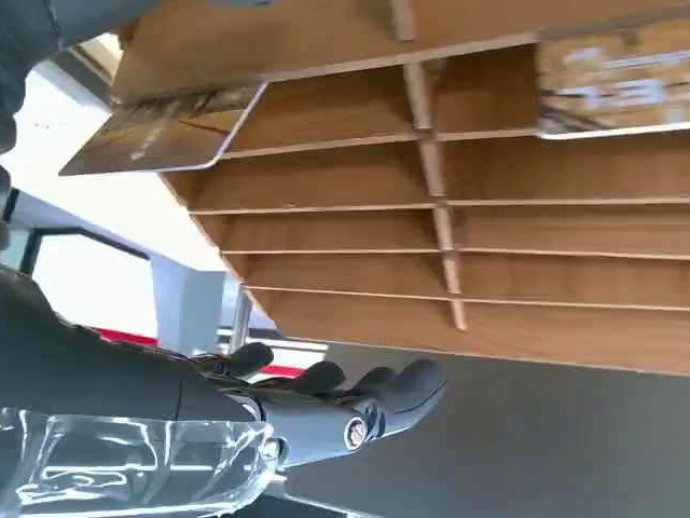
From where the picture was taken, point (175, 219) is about 522 mm away.
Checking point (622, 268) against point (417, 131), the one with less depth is point (417, 131).
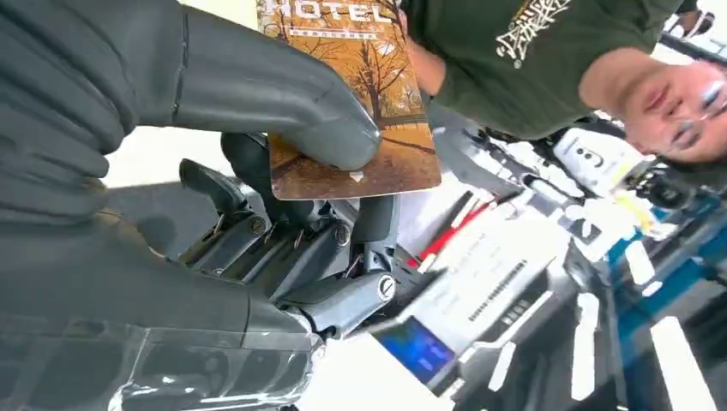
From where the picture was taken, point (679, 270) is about 3412 mm away.
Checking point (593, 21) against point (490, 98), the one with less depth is point (593, 21).
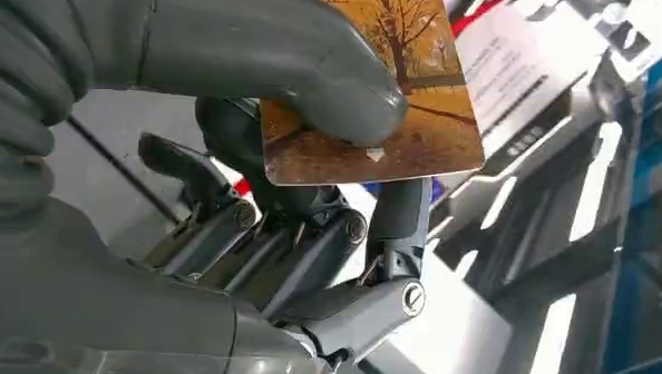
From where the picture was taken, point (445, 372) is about 3356 mm away.
